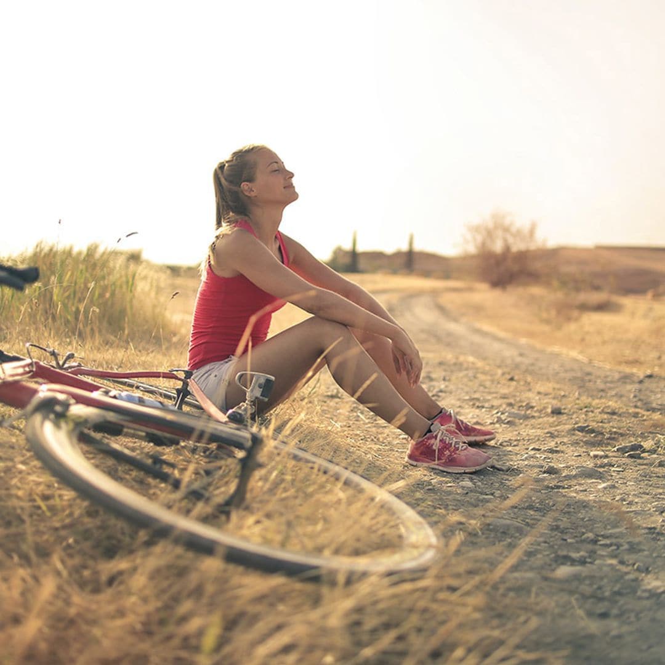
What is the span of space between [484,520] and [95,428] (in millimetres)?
1534

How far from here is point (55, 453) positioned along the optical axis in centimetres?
183

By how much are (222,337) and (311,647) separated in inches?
82.0

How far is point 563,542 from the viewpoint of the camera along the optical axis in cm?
279

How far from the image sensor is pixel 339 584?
1.67 metres

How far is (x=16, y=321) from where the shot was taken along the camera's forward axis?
4816mm

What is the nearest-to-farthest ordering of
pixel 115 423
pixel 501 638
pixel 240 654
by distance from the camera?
1. pixel 240 654
2. pixel 501 638
3. pixel 115 423

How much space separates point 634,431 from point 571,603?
2.95 meters

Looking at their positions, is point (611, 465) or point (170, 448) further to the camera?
point (611, 465)

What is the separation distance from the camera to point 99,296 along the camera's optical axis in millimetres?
6523

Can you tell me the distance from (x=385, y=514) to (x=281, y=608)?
0.60 meters

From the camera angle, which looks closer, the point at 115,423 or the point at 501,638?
the point at 501,638

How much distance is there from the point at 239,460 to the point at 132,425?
1.34 feet

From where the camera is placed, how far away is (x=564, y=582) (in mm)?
2408

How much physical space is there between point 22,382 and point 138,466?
2.09ft

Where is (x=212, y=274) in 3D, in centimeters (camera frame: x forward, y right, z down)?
(356, -58, -28)

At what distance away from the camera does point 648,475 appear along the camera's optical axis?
150 inches

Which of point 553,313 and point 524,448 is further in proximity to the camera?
point 553,313

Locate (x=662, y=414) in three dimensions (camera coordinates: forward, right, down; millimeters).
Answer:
(5801, 2625, 648)

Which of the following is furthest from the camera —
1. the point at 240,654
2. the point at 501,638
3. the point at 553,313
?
the point at 553,313

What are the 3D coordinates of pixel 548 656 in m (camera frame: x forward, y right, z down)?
(1.87, 0.55, 0.83)

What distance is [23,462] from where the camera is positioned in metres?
2.48

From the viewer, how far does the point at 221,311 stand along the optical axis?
3547mm
